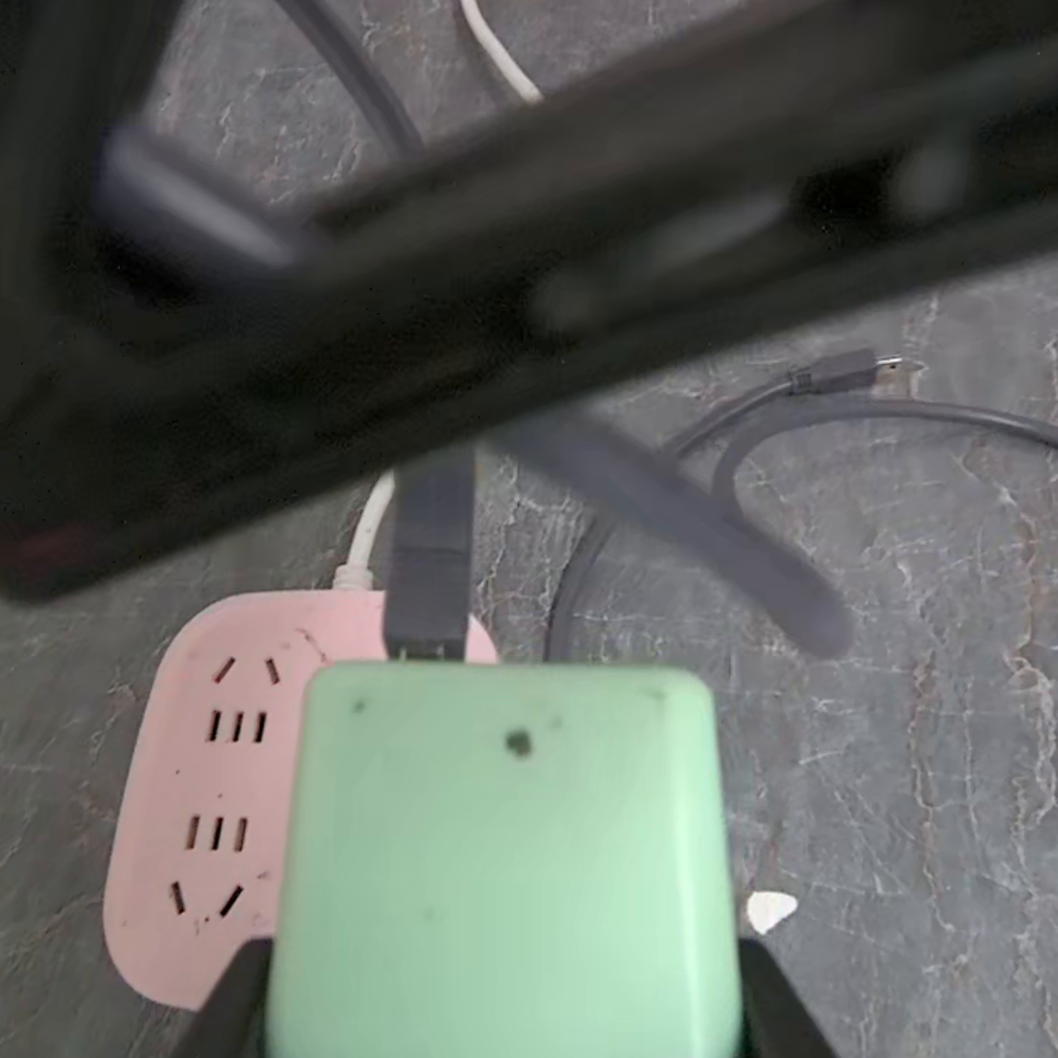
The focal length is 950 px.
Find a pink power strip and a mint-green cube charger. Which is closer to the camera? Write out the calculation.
Pink power strip: pixel (195, 872), depth ~ 23.0 cm
Mint-green cube charger: pixel (505, 1019), depth ~ 7.2 cm
Depths: 7.2 < 23.0
Answer: mint-green cube charger
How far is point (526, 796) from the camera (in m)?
0.08
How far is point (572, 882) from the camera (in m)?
0.08
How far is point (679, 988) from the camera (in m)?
0.07
